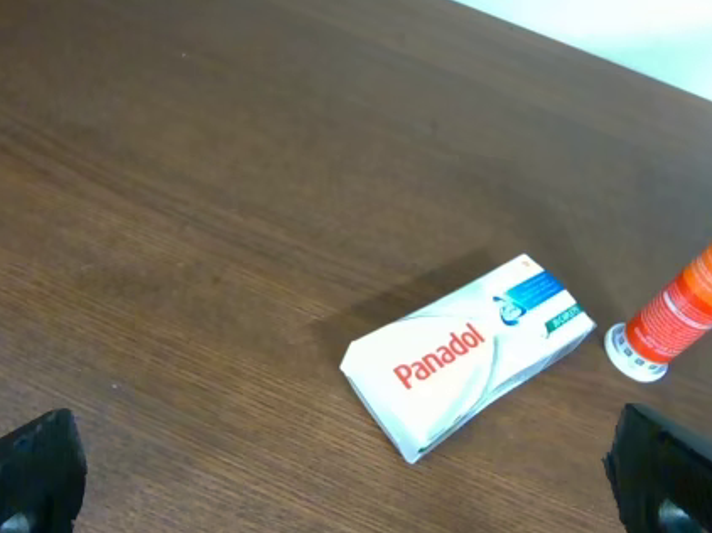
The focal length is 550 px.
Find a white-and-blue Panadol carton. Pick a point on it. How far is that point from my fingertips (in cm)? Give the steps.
Where the fingertips would meet: at (346, 437), depth ~ 9.5 cm
White-and-blue Panadol carton: at (431, 368), depth ~ 23.0 cm
Forward = object depth - fingertip depth = 23.0 - 9.5 = 13.5 cm
Right of the fingertips ~ 3.4 cm
Down from the fingertips ~ 1.9 cm
Total distance = sqrt(forward**2 + right**2 + down**2) = sqrt(13.5**2 + 3.4**2 + 1.9**2) = 14.1 cm
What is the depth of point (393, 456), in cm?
23.1
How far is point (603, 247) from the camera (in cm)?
35.7
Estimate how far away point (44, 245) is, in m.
0.259
